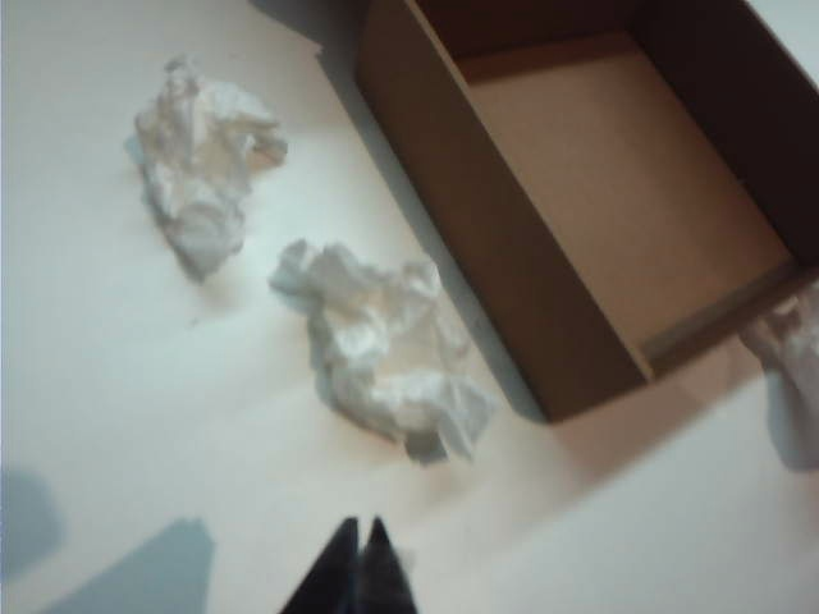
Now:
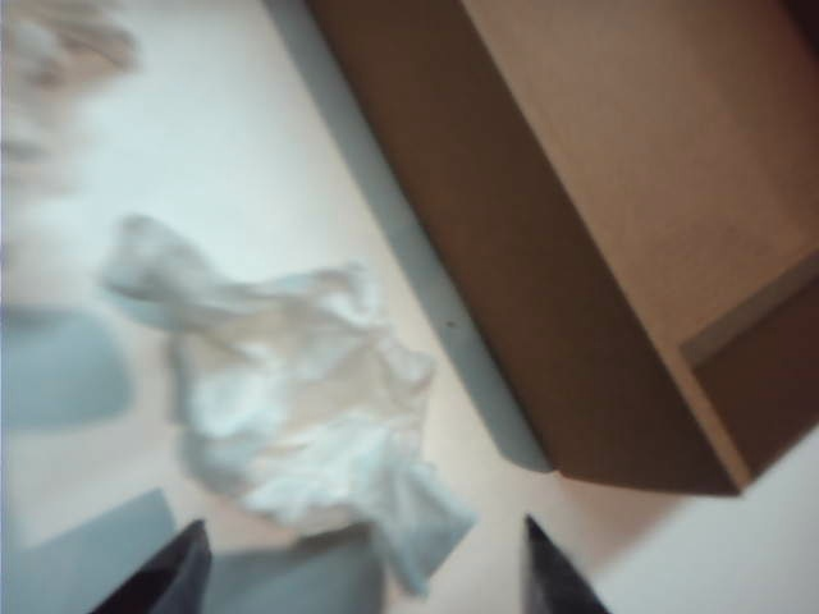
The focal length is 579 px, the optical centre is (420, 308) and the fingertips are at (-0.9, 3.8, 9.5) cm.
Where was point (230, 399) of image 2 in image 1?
[356, 340]
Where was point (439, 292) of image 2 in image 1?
[469, 304]
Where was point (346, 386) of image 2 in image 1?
[417, 348]
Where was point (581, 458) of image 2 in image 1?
[564, 400]
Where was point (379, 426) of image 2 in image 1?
[438, 373]
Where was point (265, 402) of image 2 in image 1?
[377, 340]
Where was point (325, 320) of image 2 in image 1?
[409, 295]
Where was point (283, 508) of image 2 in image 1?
[390, 401]
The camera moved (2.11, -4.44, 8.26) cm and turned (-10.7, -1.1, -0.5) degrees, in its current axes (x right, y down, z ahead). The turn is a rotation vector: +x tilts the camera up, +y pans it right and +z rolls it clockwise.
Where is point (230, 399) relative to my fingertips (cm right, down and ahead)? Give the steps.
Same point in image 1: (356, 340)
Lens distortion: small
Without the rotation = (356, 340) rotated by (10.7, 1.1, 0.5) degrees = (367, 231)
Shift in y = 231 - 399 = -168 px
Pixels from centre = 231 - 308 = -77 px
Depth = (focal length * move down - pixels from centre * move ahead) / shift = (579 * (-4.44) - (-77) * 8.26) / (-168) = (-2570.76 - (-636.02)) / (-168) = -1934.74 / (-168) = 11.5 cm
Right of the camera = (x - centre x) * depth / focal length = (230 - 420) * 11.5 / 579 = -3.8 cm
Down from the camera = (y - centre y) * depth / focal length = (399 - 308) * 11.5 / 579 = 1.8 cm
From the fingertips = (right, down, depth) - fingertips = (-3.8, 1.8, 11.5) - (-0.9, 3.8, 9.5) = (-2.9, -2.0, 2.0) cm
Between the fingers? no
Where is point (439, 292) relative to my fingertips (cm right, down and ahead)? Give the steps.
Same point in image 1: (469, 304)
Lens distortion: small
Without the rotation = (469, 304) rotated by (10.7, 1.1, 0.5) degrees = (482, 195)
Shift in y = 195 - 292 = -97 px
Pixels from centre = 195 - 308 = -113 px
Depth = (focal length * move down - pixels from centre * move ahead) / shift = (579 * (-4.44) - (-113) * 8.26) / (-97) = (-2570.76 - (-933.38)) / (-97) = -1637.38 / (-97) = 16.9 cm
Right of the camera = (x - centre x) * depth / focal length = (439 - 420) * 16.9 / 579 = 0.6 cm
Down from the camera = (y - centre y) * depth / focal length = (292 - 308) * 16.9 / 579 = -0.5 cm
From the fingertips = (right, down, depth) - fingertips = (0.6, -0.5, 16.9) - (-0.9, 3.8, 9.5) = (1.5, -4.3, 7.4) cm
Between the fingers? no
